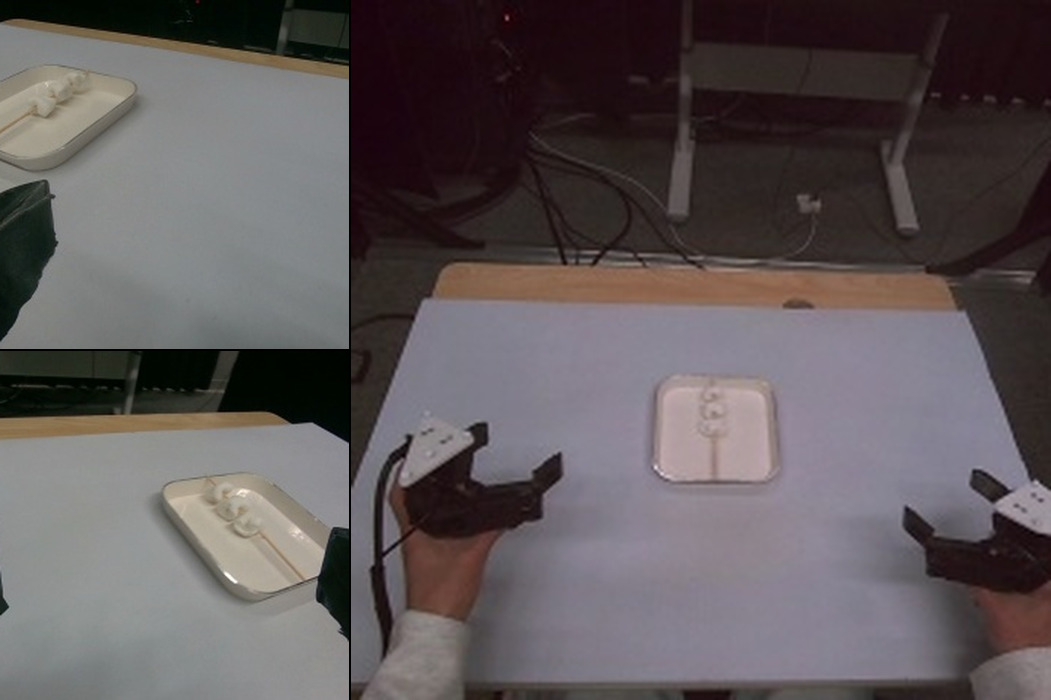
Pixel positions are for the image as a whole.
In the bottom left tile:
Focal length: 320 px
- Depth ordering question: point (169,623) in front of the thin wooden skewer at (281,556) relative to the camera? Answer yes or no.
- yes
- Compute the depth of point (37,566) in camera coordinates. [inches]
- 9.3 inches
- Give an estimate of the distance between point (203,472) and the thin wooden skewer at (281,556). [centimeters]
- 14.7 centimeters
